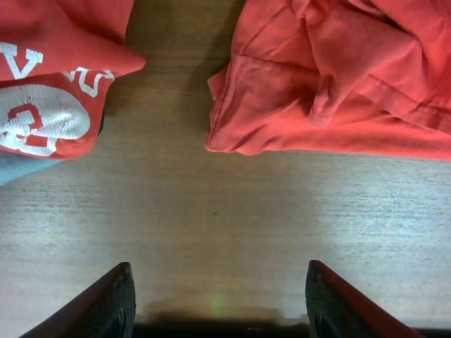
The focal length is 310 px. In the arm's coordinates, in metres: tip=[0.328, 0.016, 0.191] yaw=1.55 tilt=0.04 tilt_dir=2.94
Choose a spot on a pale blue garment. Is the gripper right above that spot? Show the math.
Pale blue garment: pixel (7, 165)
Going straight down, the gripper lands at: (220, 123)
Gap right in the image: about -0.160 m
Gap up in the image: about -0.022 m
Image right, in the arm's axes = (cos(yaw), sin(yaw)) = (cos(1.55), sin(1.55)) = (0.021, 1.000)
Image up, in the arm's axes = (-sin(yaw), cos(yaw)) = (-1.000, 0.021)
Move = gap right * image right + gap up * image up = -0.160 * (0.021, 1.000) + (-0.022) * (-1.000, 0.021) = (0.019, -0.160) m
Goal = tip + move = (0.328, 0.016) + (0.019, -0.160) = (0.347, -0.144) m
Distance to move = sqrt(0.019^2 + (-0.160)^2) = 0.161 m
Lined up (within 0.02 m)? 0.161 >= 0.02, so no
